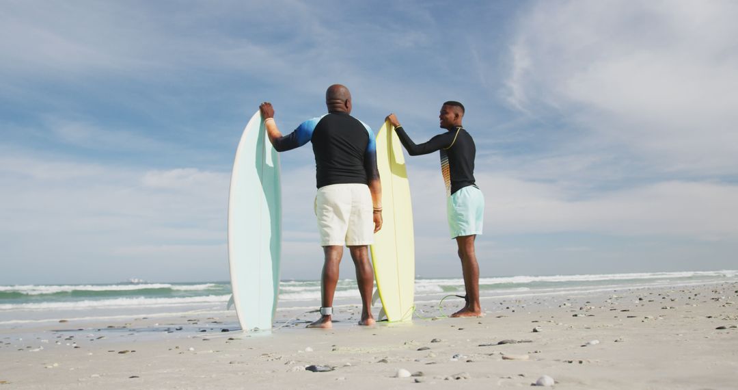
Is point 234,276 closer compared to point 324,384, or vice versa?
point 324,384

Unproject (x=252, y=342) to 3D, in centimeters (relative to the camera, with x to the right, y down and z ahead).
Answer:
(-77, 97, 359)

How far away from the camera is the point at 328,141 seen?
445 centimetres

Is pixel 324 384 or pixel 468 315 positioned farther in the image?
pixel 468 315

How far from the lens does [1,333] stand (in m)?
5.68

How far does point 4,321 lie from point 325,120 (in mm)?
6453

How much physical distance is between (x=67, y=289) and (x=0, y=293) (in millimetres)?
2076

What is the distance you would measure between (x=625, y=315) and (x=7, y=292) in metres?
19.5

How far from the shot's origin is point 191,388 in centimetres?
208

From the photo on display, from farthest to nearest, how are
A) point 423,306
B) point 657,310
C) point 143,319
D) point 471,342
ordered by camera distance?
point 423,306, point 143,319, point 657,310, point 471,342

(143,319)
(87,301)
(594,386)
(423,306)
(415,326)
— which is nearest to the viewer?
(594,386)

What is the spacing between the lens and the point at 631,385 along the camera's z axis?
1763 mm

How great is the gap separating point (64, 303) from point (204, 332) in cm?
1055

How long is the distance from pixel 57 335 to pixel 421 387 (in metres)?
4.67

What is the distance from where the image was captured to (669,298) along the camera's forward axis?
27.2 ft

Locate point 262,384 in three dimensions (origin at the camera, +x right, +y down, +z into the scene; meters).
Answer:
(-0.41, 0.72, 2.09)

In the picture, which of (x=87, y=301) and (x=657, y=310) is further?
(x=87, y=301)

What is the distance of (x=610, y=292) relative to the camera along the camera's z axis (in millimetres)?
12594

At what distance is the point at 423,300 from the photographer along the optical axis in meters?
10.8

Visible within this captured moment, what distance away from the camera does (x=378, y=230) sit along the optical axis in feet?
16.1

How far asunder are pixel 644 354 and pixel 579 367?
45cm

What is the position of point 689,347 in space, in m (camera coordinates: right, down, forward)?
(1.47, 0.70, 2.50)

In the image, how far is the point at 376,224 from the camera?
15.8 ft
